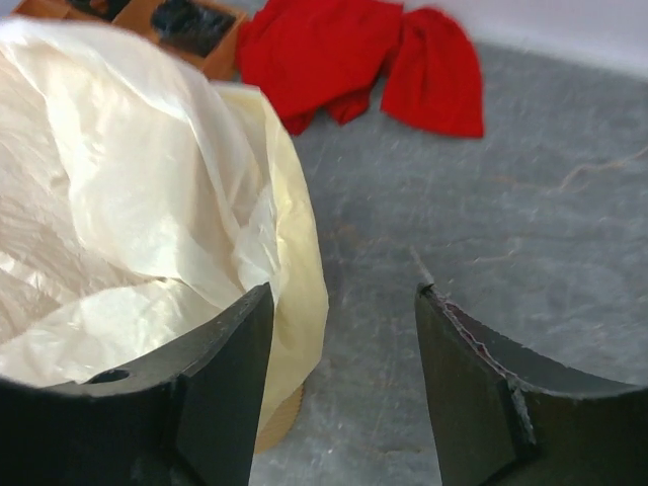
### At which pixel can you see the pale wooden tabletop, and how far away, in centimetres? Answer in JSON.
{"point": null, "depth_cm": null}

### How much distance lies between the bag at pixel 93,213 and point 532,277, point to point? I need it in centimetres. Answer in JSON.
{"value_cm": 38.8}

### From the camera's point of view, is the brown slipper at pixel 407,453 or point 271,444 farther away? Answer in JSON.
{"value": null}

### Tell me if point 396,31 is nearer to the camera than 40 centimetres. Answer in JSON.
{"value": false}

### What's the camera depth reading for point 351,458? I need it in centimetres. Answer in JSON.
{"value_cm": 40.2}

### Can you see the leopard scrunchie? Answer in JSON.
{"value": false}

